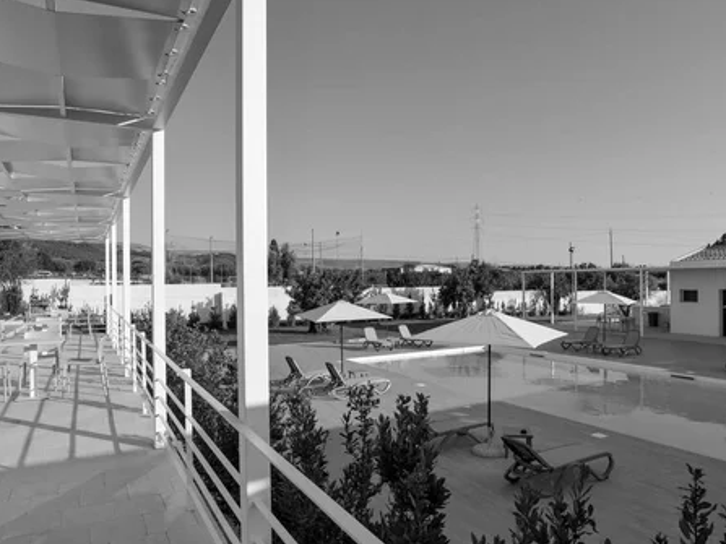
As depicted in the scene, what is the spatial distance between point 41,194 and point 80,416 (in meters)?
3.53

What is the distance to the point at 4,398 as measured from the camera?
667cm

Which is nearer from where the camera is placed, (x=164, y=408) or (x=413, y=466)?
(x=413, y=466)

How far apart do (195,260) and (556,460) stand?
32.2 metres

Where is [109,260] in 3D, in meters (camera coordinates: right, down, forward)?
(-6.53, -0.28, 14.01)

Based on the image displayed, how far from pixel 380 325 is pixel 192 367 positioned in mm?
18868

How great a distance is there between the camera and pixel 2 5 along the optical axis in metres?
2.50

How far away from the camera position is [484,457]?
19.4 feet

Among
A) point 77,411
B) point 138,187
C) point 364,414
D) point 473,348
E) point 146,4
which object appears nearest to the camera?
point 146,4

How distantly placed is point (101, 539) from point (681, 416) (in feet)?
25.1

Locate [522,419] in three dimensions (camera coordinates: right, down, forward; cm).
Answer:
(222, 207, 760)

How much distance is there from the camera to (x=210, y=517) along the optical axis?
3.03 meters

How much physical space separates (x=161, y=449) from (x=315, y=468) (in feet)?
8.22

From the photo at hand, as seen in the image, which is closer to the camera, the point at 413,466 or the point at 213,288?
the point at 413,466

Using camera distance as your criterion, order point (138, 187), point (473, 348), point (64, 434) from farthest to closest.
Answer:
point (473, 348)
point (138, 187)
point (64, 434)

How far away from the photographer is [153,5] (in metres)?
2.65

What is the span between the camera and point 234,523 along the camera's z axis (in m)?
3.46

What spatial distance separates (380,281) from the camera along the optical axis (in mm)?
34035

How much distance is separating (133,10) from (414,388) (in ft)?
26.4

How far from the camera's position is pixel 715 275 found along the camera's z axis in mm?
17461

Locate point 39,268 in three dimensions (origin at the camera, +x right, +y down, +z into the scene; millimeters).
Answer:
(-17298, -150, 29065)

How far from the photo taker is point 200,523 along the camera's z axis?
10.7 feet

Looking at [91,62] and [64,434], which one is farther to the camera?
[64,434]
